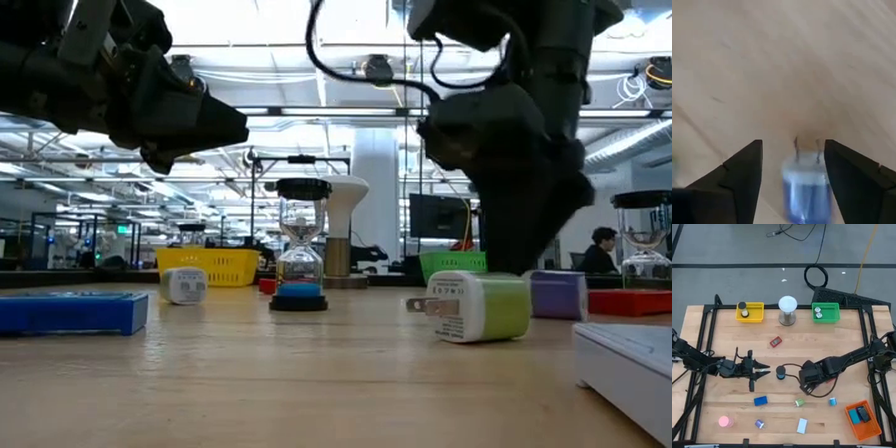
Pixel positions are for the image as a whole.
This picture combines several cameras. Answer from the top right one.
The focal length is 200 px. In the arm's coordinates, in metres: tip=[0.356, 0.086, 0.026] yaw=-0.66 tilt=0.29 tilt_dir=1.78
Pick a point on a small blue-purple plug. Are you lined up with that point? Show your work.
Small blue-purple plug: pixel (805, 186)
Spot straight below the gripper: (798, 135)
Error right in the picture ≈ 0.007 m
Error up in the picture ≈ -0.024 m
Picture right, in the arm's axes = (cos(yaw), sin(yaw)) = (cos(-0.66), sin(-0.66)) = (0.790, -0.613)
Picture up, in the arm's axes = (-sin(yaw), cos(yaw)) = (0.613, 0.790)
Move = error right × picture right + error up × picture up = 0.007 × (0.790, -0.613) + (-0.024) × (0.613, 0.790) = (-0.009, -0.023) m
New position = tip + move = (0.356, 0.086) + (-0.009, -0.023) = (0.347, 0.063) m
Distance to move = √((-0.009)² + (-0.023)²) = 0.025 m
Lined up (within 0.02 m)? 0.025 ≥ 0.02, so no
